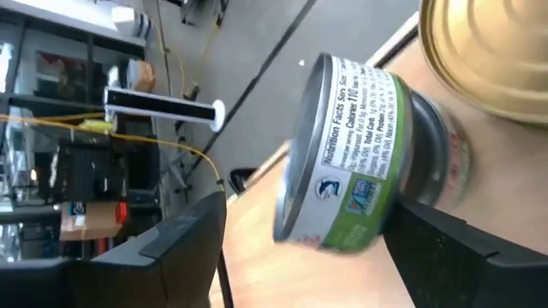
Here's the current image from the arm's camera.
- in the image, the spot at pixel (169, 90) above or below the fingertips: above
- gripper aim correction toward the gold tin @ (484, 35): right 2.3 inches, then up 2.4 inches
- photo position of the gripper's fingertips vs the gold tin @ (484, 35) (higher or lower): lower
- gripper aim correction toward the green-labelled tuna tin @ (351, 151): right 0.5 inches, then up 1.0 inches
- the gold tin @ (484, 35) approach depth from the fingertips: 0.3 inches
